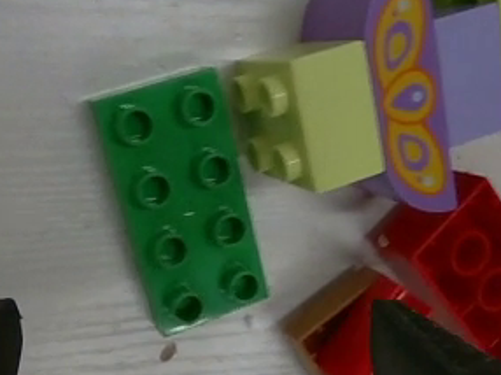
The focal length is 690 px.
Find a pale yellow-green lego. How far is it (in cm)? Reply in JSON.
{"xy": [303, 97], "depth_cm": 15.4}
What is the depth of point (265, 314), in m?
0.20
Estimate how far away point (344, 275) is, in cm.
20.5
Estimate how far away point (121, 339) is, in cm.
18.6
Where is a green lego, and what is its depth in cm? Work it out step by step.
Location: (167, 128)
Edge pixels: (152, 82), (218, 316)
Size in pixels = √((218 − 152)² + (316 − 82)²) = 243 px
True size ≈ 6.3 cm
Depth = focal length × true size / size in pixels = 690 × 6.3 / 243 = 17.9 cm
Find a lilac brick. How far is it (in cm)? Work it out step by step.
Location: (470, 37)
Edge pixels: (466, 8), (481, 135)
Size in pixels = √((481 − 466)² + (135 − 8)²) = 128 px
True size ≈ 3.1 cm
Depth = focal length × true size / size in pixels = 690 × 3.1 / 128 = 16.7 cm
